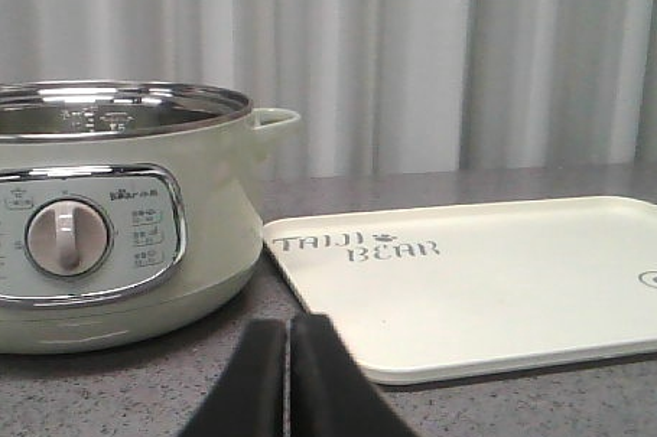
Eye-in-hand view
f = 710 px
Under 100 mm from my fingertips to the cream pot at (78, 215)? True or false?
false

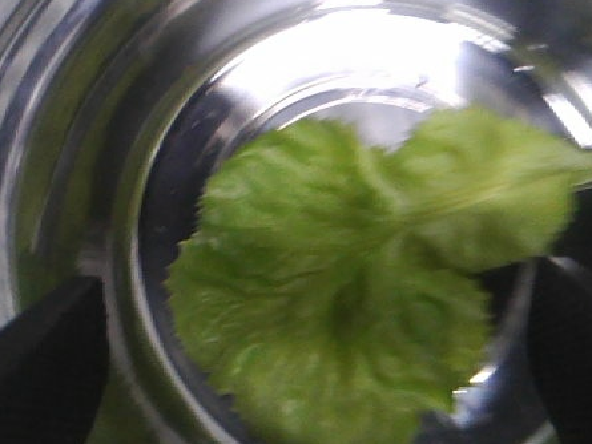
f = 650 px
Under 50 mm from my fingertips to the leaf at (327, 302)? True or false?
false

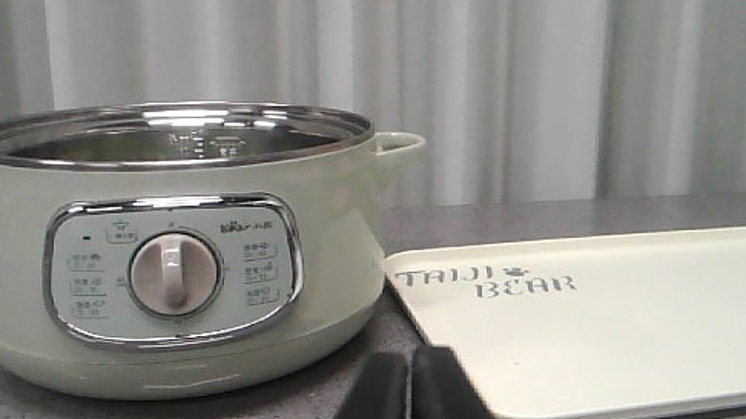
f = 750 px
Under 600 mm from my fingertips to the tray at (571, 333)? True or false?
true

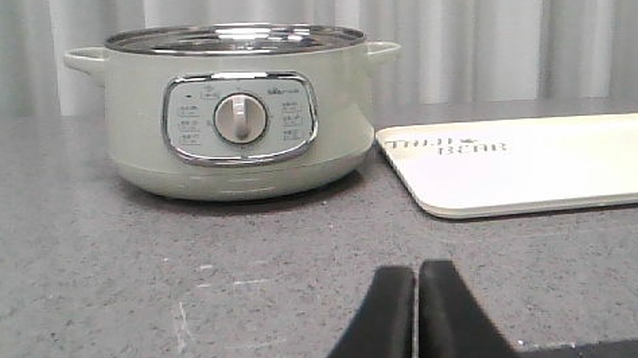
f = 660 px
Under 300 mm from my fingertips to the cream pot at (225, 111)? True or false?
false

